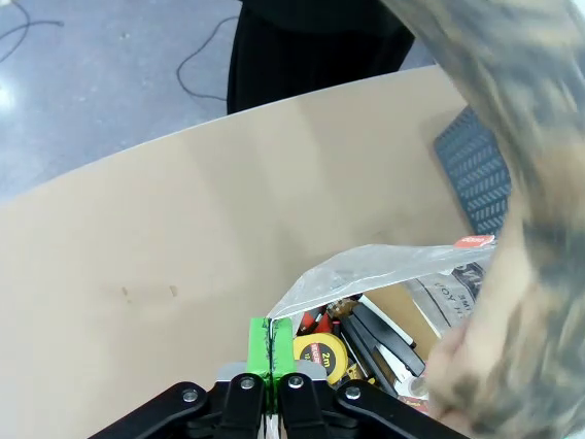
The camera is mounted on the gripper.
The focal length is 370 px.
**Question:** Between the spot at pixel column 199, row 230 and the spot at pixel column 22, row 135, which is nearer the lens? Reply in plain English.
**Answer:** Should be the spot at pixel column 199, row 230.

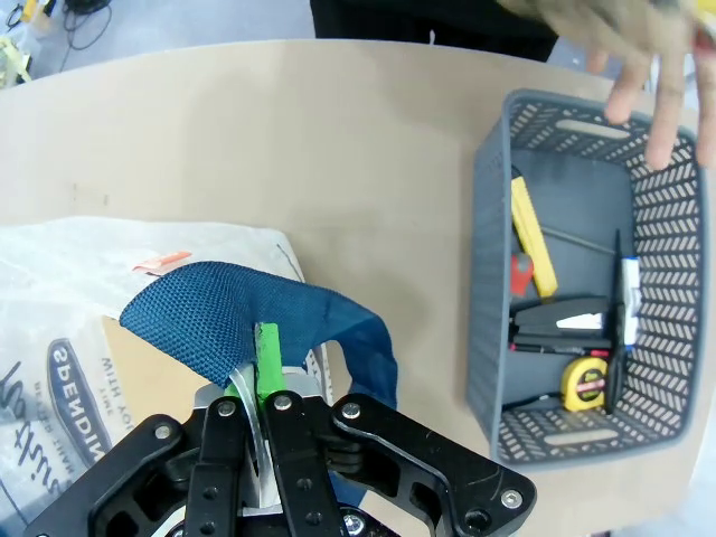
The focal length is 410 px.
**Question:** Between the blue strap at column 225, row 314 and the yellow utility knife at column 534, row 239, which is nearer the lens? Reply in plain English.
**Answer:** Should be the blue strap.

